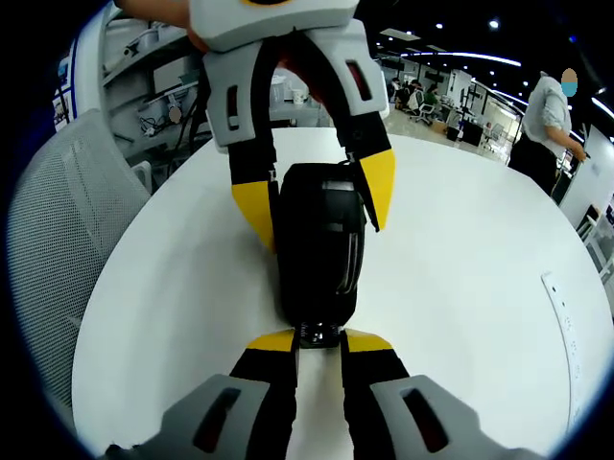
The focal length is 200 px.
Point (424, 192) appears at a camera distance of 10.2 inches.
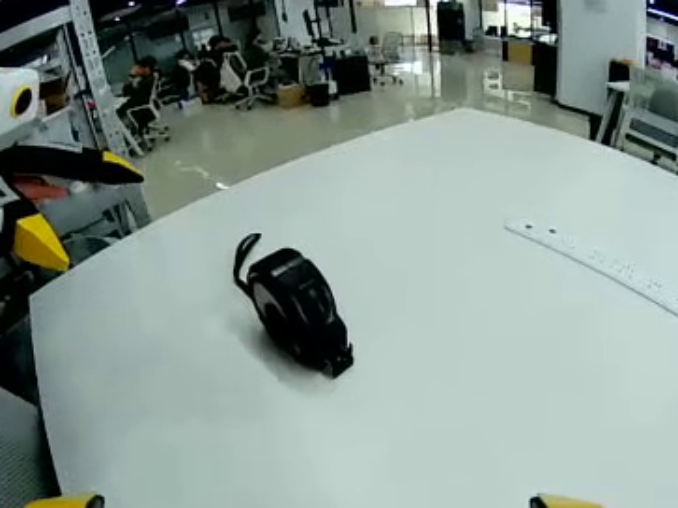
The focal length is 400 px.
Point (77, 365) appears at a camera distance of 13.7 inches.
